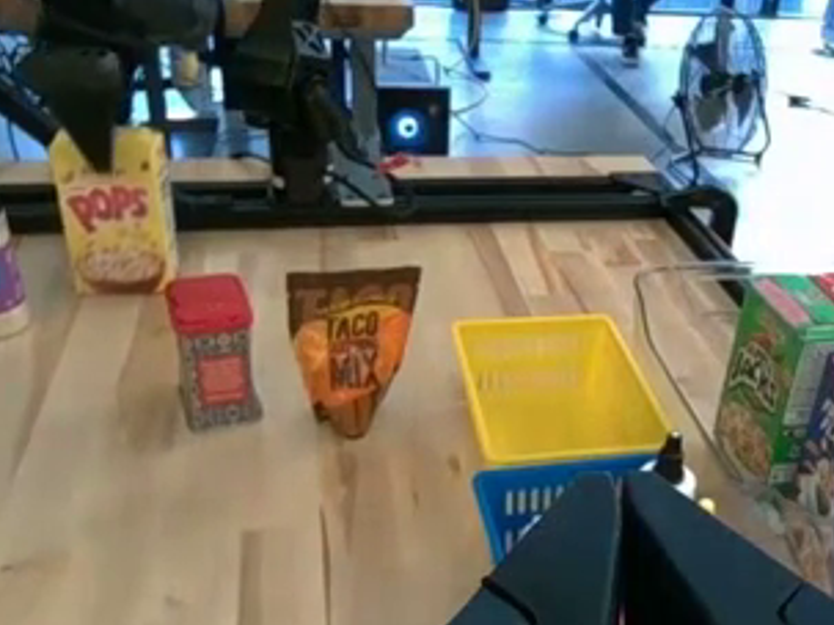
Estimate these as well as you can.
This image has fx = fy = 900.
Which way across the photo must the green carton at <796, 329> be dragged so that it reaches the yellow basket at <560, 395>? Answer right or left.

left

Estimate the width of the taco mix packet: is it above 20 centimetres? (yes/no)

no

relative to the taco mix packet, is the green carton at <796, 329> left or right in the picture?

right

